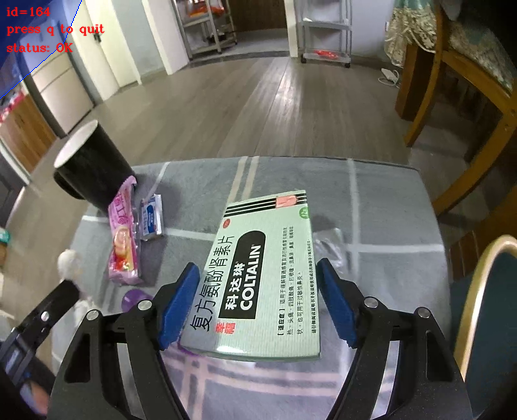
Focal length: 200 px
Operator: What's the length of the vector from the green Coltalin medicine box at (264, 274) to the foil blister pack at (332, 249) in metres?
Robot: 0.088 m
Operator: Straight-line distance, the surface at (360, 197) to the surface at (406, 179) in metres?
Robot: 0.077 m
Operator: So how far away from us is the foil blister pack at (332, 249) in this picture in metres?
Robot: 0.169 m
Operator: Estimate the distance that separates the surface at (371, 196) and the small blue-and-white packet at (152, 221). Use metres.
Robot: 0.243 m
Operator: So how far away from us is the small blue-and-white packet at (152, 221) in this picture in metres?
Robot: 0.203 m
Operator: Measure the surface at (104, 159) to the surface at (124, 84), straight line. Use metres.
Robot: 2.765 m
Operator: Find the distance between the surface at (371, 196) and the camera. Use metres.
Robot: 0.190 m
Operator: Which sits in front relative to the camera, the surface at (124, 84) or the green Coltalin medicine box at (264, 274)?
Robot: the green Coltalin medicine box at (264, 274)
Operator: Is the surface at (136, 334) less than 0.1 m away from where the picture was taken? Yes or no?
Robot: yes
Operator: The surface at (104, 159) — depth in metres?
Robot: 0.177 m
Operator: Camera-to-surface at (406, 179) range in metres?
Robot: 0.194 m
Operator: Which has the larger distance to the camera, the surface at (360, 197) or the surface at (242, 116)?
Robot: the surface at (242, 116)
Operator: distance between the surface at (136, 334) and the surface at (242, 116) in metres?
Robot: 0.793 m
